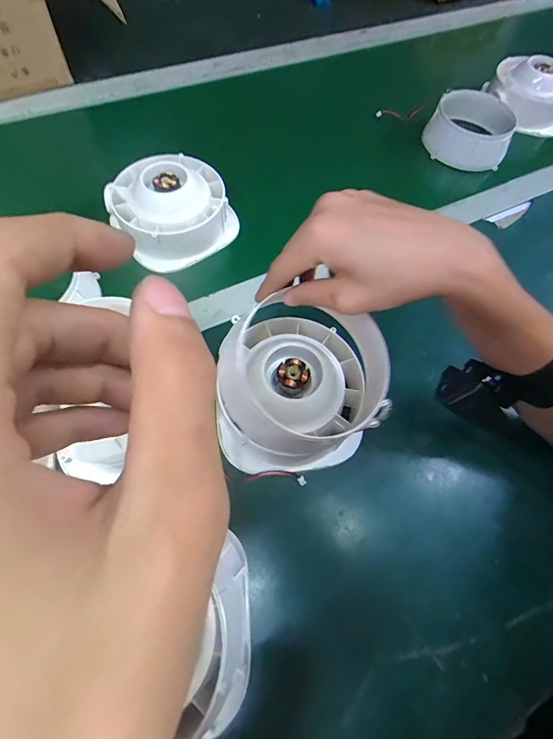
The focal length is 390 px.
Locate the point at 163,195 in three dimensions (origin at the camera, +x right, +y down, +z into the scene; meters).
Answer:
(-0.127, -0.196, 0.420)

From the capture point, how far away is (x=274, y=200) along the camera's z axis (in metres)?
1.011

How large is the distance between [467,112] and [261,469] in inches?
25.59

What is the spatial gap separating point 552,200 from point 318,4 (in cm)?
58.8

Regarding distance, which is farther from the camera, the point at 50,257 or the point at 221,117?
the point at 221,117

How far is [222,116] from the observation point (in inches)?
34.58

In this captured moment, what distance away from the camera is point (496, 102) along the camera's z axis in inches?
21.81

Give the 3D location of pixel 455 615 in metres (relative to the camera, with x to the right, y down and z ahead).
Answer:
(0.143, 0.194, 0.320)

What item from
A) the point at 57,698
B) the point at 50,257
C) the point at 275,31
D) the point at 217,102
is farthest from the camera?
the point at 217,102

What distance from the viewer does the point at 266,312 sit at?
36.2 cm

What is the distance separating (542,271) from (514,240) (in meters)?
0.054

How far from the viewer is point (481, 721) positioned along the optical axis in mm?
291

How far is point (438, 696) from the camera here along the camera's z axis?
0.972 feet

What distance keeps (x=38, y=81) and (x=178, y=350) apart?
2.238 feet

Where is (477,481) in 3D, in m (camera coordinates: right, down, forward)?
(0.186, 0.102, 0.362)

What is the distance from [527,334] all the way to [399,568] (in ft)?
0.711

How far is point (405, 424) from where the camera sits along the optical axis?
0.390 metres

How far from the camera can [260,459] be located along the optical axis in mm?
355

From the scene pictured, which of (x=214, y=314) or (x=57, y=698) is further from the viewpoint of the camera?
(x=214, y=314)

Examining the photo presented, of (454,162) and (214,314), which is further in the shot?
(454,162)

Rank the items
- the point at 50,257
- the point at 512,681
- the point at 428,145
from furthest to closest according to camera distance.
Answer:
the point at 428,145, the point at 512,681, the point at 50,257

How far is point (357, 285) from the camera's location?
0.774 feet

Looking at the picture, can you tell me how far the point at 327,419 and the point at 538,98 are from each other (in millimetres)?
636
